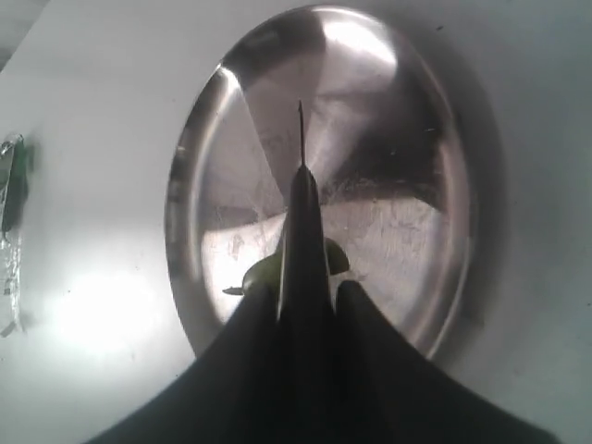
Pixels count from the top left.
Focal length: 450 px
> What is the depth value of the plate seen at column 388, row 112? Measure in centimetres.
roughly 26.3 centimetres
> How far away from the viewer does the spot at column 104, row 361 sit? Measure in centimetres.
roughly 45.7 centimetres
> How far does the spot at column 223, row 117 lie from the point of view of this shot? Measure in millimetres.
roughly 369 millimetres
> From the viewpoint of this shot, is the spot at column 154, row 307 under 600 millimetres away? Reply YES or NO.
YES
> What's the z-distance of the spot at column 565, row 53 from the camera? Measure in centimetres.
roughly 20.8 centimetres
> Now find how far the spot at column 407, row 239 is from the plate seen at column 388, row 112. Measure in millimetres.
roughly 74 millimetres
